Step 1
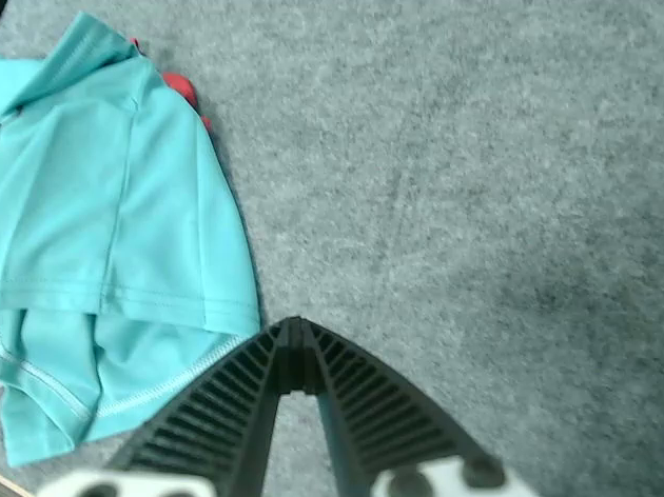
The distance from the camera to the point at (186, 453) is 3.3 inches.
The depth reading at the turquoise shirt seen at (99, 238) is 11.0 inches.
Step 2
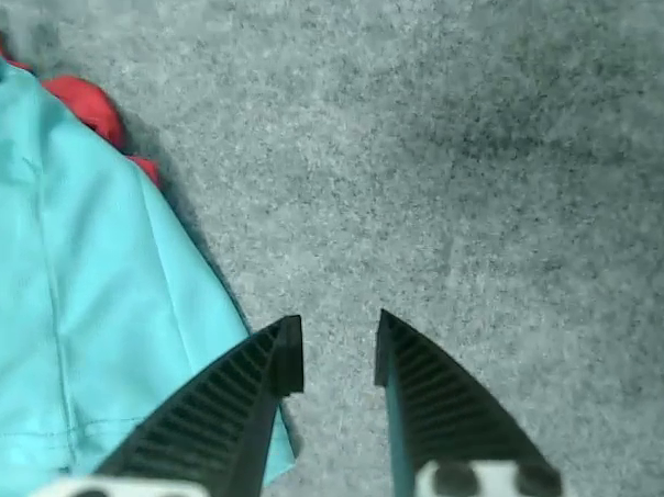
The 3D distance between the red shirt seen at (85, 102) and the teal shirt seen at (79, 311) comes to 3.4 inches.
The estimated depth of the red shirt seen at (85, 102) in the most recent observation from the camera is 8.1 inches.
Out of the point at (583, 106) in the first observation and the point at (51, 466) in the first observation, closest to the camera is the point at (583, 106) in the first observation.
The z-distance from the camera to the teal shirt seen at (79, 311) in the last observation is 8.1 inches.
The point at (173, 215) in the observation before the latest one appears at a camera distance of 11.3 inches.
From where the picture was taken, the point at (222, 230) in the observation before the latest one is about 11.2 inches away.
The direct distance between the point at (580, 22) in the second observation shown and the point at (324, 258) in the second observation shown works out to 5.3 inches.
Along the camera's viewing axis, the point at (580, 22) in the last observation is 7.5 inches out.
